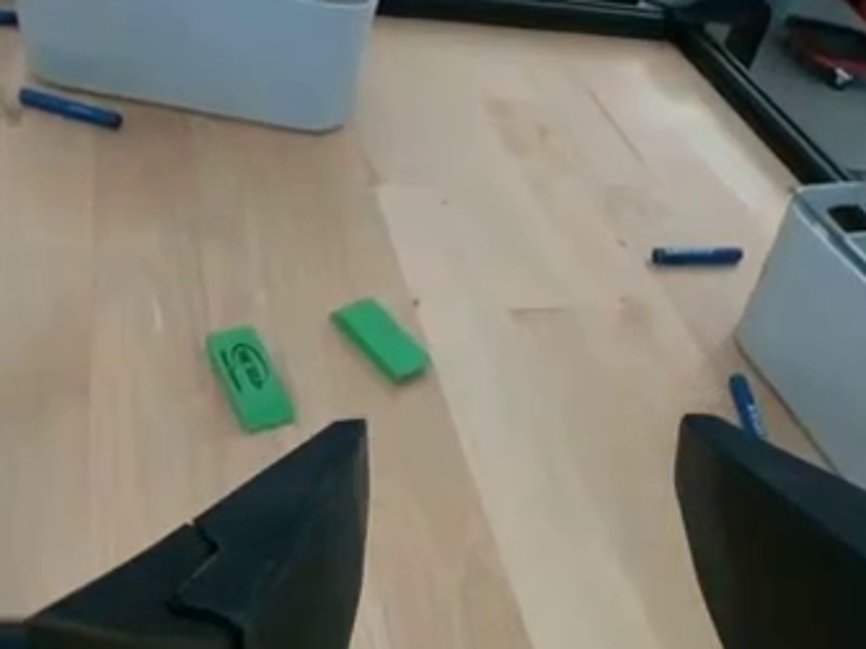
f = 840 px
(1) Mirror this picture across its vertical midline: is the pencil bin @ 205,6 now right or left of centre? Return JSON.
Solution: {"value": "right"}
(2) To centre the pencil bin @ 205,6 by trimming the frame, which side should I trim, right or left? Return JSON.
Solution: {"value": "right"}
